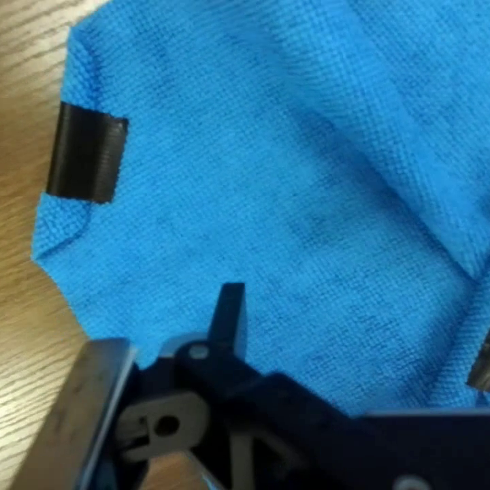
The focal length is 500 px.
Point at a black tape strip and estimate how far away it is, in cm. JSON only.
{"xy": [92, 131], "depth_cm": 17.3}
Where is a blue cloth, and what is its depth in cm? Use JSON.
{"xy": [391, 150], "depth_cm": 17.1}
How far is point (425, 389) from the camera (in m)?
0.198
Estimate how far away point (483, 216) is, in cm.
18.3
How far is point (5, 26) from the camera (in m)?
0.168
